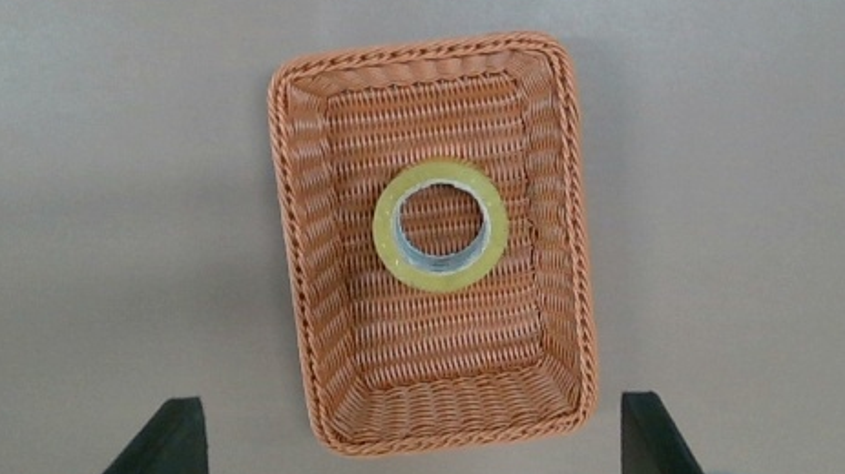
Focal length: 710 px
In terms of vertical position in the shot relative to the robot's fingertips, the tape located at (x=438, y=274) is further up.
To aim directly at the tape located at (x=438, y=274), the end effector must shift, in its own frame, down.
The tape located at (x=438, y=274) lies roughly 43.1 centimeters from the fingertips.
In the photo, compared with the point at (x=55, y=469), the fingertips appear higher.
